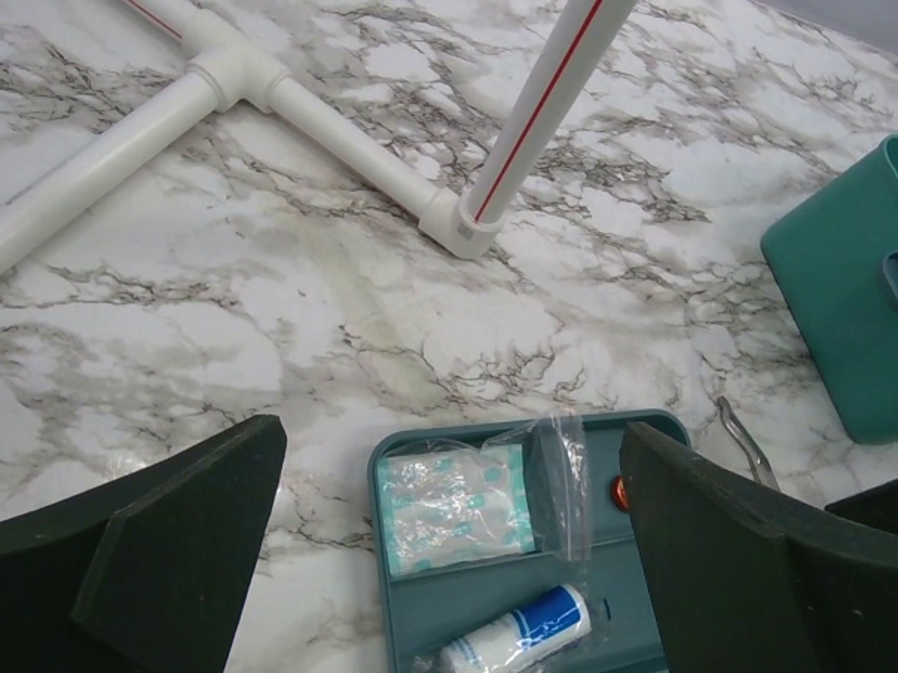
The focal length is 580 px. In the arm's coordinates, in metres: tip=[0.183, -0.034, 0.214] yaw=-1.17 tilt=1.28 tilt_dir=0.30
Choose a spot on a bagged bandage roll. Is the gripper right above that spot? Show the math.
Bagged bandage roll: pixel (488, 657)
Where the gripper would land: (347, 526)
Gap right in the picture ≈ 0.074 m
Gap up in the picture ≈ -0.067 m
Picture right, in the arm's axes = (cos(yaw), sin(yaw)) = (cos(-1.17), sin(-1.17)) = (0.390, -0.921)
Picture up, in the arm's axes = (-sin(yaw), cos(yaw)) = (0.921, 0.390)
Move = gap right × picture right + gap up × picture up = 0.074 × (0.390, -0.921) + (-0.067) × (0.921, 0.390) = (-0.033, -0.094) m
Goal = tip + move = (0.183, -0.034) + (-0.033, -0.094) = (0.150, -0.128) m
Distance to move = √((-0.033)² + (-0.094)²) = 0.100 m
Lined up (within 0.02 m)? 0.100 ≥ 0.02, so no
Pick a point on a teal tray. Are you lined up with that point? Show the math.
Teal tray: pixel (439, 605)
Where the gripper would land: (347, 526)
Gap right in the picture ≈ 0.054 m
Gap up in the picture ≈ -0.042 m
Picture right, in the arm's axes = (cos(yaw), sin(yaw)) = (cos(-1.17), sin(-1.17)) = (0.390, -0.921)
Picture up, in the arm's axes = (-sin(yaw), cos(yaw)) = (0.921, 0.390)
Move = gap right × picture right + gap up × picture up = 0.054 × (0.390, -0.921) + (-0.042) × (0.921, 0.390) = (-0.018, -0.066) m
Goal = tip + move = (0.183, -0.034) + (-0.018, -0.066) = (0.165, -0.100) m
Distance to move = √((-0.018)² + (-0.066)²) = 0.068 m
Lined up (within 0.02 m)? 0.068 ≥ 0.02, so no
